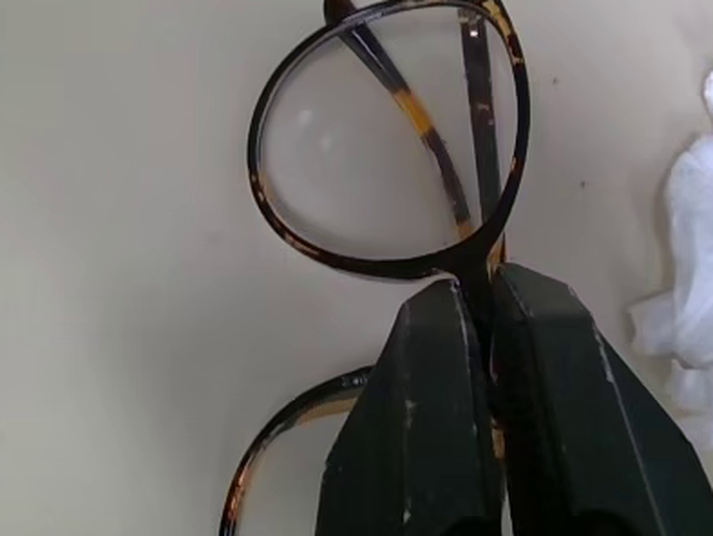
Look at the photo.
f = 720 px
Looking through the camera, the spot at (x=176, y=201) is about 120 millimeters away.
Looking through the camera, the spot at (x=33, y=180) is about 117 millimeters away.
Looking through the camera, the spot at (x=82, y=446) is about 107 millimeters away.
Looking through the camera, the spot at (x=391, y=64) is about 135 millimeters away.
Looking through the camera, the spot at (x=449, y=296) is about 86 millimeters away.
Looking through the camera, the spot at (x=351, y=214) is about 127 millimeters away.
